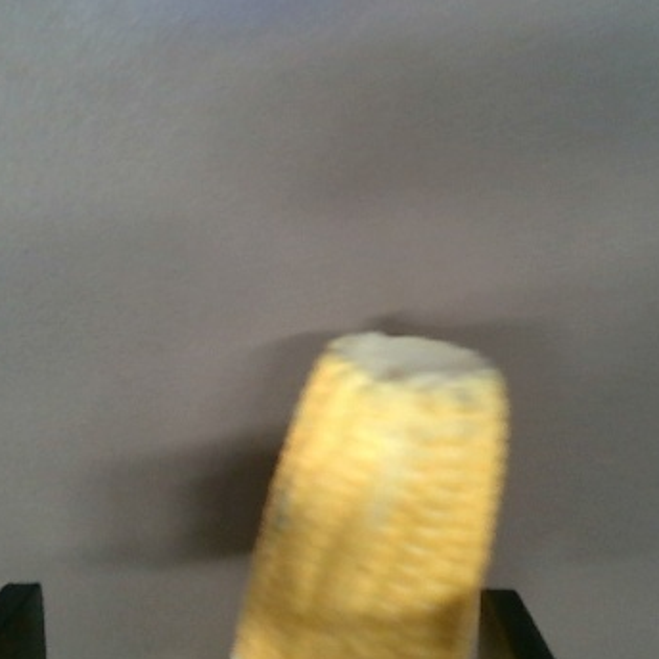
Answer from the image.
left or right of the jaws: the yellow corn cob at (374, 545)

right

